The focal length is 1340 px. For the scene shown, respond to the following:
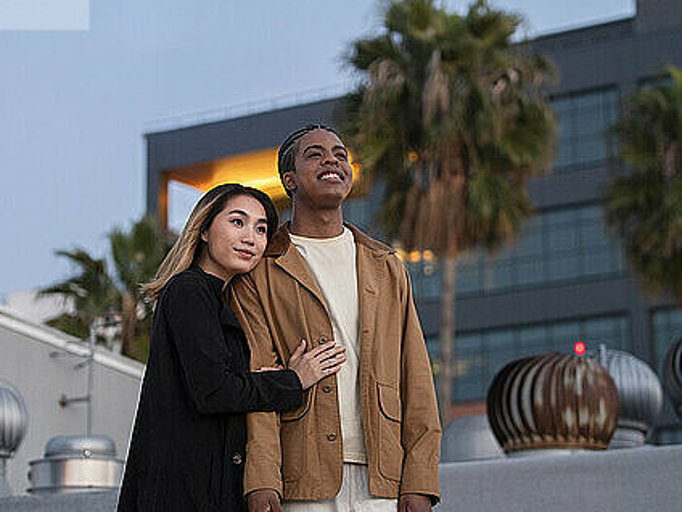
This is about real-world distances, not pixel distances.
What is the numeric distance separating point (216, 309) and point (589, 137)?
120 feet

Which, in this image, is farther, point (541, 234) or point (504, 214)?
point (541, 234)

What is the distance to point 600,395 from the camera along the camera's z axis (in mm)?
8248

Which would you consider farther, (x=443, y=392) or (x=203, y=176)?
(x=203, y=176)

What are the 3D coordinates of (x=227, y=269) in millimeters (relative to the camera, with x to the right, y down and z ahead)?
(-336, 40, 3954)

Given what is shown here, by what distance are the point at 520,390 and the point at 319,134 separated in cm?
466

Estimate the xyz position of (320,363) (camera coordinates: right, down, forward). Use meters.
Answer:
(-0.06, 0.30, 3.77)

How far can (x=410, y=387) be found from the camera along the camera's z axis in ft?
12.7

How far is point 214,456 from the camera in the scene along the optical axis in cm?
367

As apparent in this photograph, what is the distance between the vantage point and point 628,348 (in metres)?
37.8

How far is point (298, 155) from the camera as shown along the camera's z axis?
3.97 metres

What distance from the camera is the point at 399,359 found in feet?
12.8

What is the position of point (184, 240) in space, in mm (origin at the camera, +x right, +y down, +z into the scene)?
(-466, -45, 3959)

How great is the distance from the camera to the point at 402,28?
22.3 metres

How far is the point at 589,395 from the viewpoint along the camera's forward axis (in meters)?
8.20

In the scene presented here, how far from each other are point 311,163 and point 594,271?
117 feet

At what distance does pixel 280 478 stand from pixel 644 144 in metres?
20.2

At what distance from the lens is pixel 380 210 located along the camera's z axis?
23371mm

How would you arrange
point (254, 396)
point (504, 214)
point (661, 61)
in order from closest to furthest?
point (254, 396)
point (504, 214)
point (661, 61)

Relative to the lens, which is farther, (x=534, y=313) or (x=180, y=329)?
(x=534, y=313)

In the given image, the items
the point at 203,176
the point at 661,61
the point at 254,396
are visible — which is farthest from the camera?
the point at 203,176

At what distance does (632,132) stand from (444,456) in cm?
1464

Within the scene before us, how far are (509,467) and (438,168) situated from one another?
15779 mm
